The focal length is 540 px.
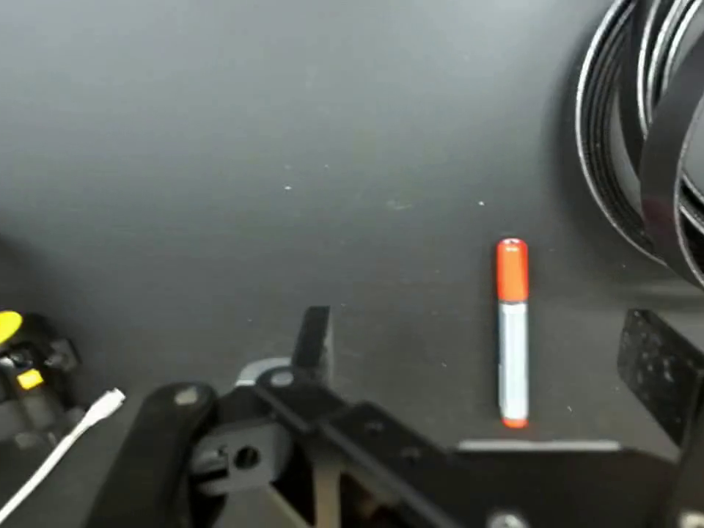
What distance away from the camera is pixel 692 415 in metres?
0.12

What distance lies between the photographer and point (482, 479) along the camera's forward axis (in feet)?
0.25

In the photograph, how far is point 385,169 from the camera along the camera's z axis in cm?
33.0

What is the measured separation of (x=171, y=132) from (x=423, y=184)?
15.7cm

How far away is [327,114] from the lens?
1.061ft

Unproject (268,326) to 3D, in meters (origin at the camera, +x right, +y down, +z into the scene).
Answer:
(-0.057, 0.043, 0.370)

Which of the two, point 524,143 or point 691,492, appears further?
point 524,143

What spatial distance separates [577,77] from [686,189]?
0.09 meters

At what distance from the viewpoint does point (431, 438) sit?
0.39 metres

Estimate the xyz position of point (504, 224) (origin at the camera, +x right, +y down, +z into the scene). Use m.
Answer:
(0.096, -0.025, 0.334)

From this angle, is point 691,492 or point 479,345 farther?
point 479,345

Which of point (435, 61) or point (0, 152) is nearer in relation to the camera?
point (435, 61)

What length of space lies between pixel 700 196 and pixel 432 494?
251 mm

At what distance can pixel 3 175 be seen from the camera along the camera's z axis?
35.2 cm

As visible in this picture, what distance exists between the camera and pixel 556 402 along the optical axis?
0.37 m

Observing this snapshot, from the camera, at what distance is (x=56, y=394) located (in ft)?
1.25

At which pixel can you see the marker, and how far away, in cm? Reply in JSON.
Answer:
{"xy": [514, 333], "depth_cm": 33.9}

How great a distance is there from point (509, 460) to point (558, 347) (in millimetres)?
287
